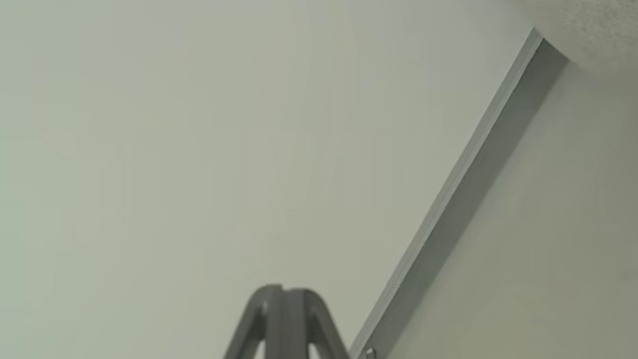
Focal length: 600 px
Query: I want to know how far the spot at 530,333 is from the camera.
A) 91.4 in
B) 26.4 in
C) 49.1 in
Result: B
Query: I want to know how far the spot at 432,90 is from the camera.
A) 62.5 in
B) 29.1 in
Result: B
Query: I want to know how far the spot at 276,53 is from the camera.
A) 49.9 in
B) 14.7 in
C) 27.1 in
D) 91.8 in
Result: C
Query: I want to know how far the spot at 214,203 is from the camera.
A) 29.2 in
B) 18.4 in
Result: A
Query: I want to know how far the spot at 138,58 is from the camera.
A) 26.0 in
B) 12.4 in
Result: A
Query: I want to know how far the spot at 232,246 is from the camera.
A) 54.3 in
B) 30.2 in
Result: B
